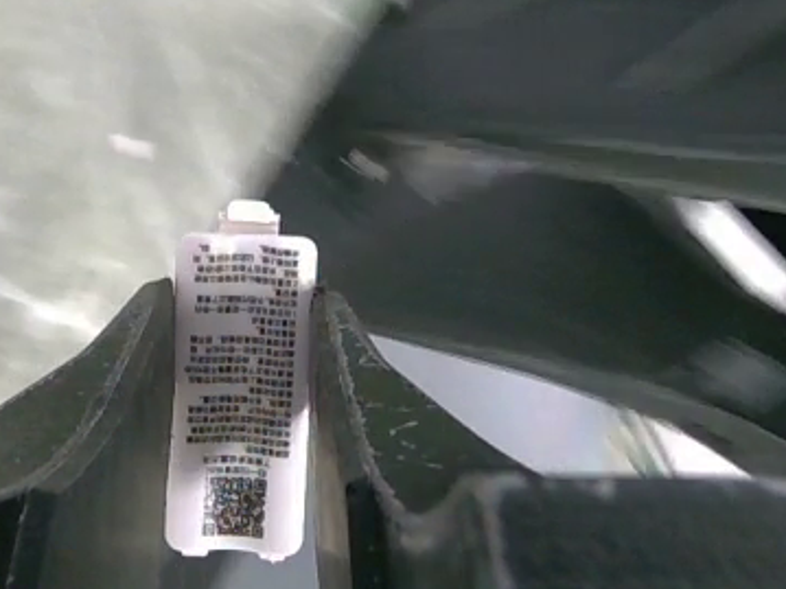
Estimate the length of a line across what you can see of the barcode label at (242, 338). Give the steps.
Actual size ~ 5.6 cm
Edge pixels: (232, 548), (248, 223)
Size in pixels = sqrt((248 - 232)**2 + (548 - 223)**2) = 325 px
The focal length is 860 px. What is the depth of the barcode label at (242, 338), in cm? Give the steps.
Distance from the camera = focal length * actual size / size in pixels = 860 * 5.6 / 325 = 14.8 cm
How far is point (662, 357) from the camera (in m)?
0.156
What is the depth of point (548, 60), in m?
0.115
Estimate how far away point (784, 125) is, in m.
0.107
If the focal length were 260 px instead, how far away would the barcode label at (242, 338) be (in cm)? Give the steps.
Distance from the camera = focal length * actual size / size in pixels = 260 * 5.6 / 325 = 4.5 cm
